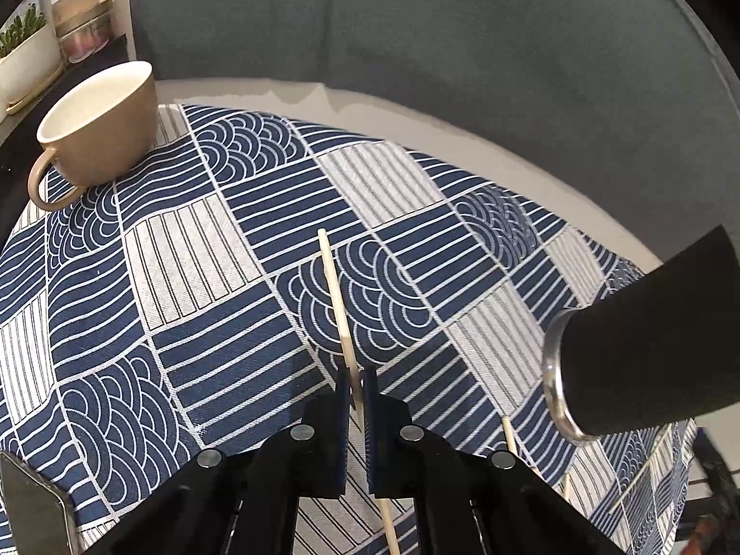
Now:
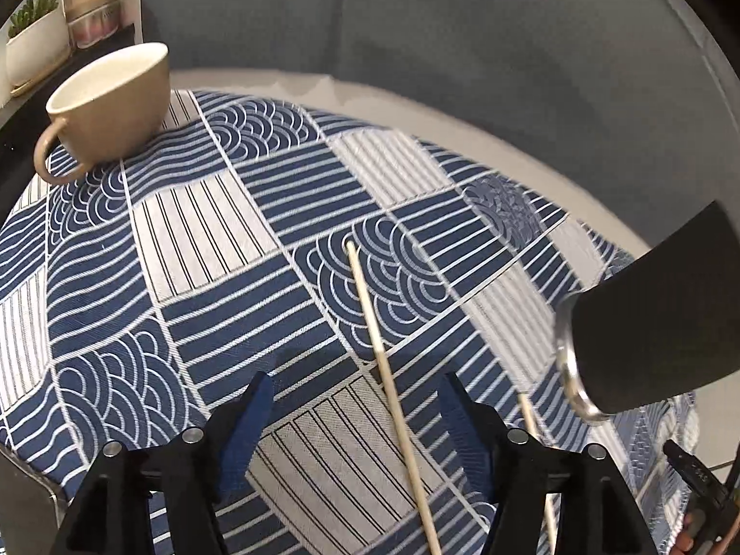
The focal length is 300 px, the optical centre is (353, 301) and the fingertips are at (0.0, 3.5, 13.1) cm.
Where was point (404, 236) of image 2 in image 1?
[389, 259]
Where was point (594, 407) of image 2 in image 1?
[577, 427]
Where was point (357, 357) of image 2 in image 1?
[334, 384]
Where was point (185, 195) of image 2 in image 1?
[173, 220]
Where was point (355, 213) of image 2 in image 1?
[339, 235]
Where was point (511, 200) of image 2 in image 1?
[506, 213]
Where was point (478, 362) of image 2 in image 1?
[458, 387]
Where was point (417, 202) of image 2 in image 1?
[405, 220]
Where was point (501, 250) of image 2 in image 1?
[492, 268]
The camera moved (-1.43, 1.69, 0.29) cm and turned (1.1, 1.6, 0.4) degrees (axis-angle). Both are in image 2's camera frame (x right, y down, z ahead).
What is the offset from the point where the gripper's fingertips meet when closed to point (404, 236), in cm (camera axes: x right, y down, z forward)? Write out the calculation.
Same point in image 1: (389, 259)
Lens distortion: small
Corrected for the turn = (389, 259) rotated by (-1.1, -1.6, -0.4) degrees = (380, 265)
Disparity in y = 265 − 236 = 29 px
Pixels from centre = 265 − 301 = -36 px
Depth = (focal length × move down − pixels from centre × move ahead) / disparity = (300 × 1.69 − (-36) × 0.29) / 29 = (507 − (-10.44)) / 29 = 517.44 / 29 = 17.8 cm
Right of the camera ≈ 3.2 cm
Down from the camera ≈ -4.0 cm
From the fingertips = (right, down, depth) − fingertips = (3.2, -4.0, 17.8) − (0.0, 3.5, 13.1) = (3.2, -7.5, 4.7) cm
Between the fingers? no
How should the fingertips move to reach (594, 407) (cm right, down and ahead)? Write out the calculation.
Same point in image 1: (577, 427)
Lens distortion: too large to triangulate
Estimated depth ≈ 15.4 cm
Right of the camera ≈ 17.4 cm
Down from the camera ≈ 7.6 cm
From the fingertips = (right, down, depth) − fingertips = (17.4, 7.6, 15.4) − (0.0, 3.5, 13.1) = (17.4, 4.1, 2.3) cm
Between the fingers? no
